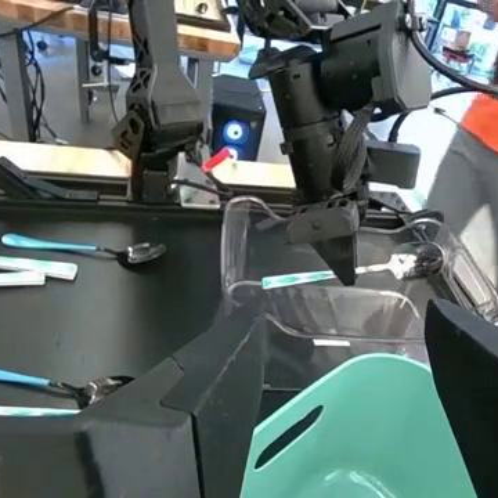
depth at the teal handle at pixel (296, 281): 530mm
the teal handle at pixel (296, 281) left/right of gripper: left
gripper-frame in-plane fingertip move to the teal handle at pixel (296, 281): left 32mm, then down 172mm
